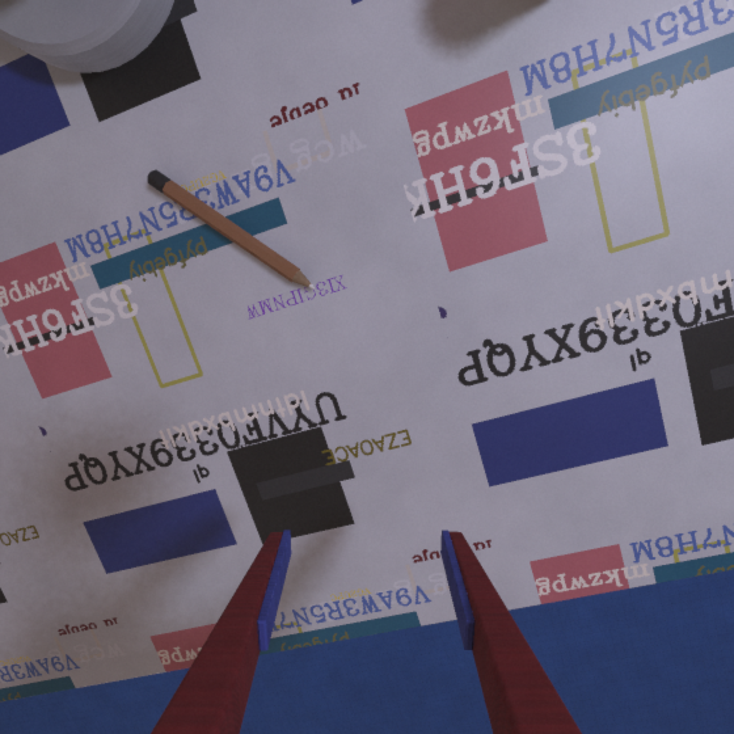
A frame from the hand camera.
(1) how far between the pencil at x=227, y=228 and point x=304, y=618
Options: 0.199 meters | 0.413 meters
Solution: 0.199 meters
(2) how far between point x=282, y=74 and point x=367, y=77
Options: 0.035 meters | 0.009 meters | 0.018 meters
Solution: 0.035 meters
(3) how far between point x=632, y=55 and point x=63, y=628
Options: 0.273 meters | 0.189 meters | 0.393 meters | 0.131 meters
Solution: 0.393 meters
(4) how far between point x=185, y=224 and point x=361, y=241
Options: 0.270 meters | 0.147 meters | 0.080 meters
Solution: 0.080 meters
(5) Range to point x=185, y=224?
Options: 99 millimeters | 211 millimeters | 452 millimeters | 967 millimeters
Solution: 211 millimeters
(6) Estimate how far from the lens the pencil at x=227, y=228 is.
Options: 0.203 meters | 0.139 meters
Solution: 0.203 meters
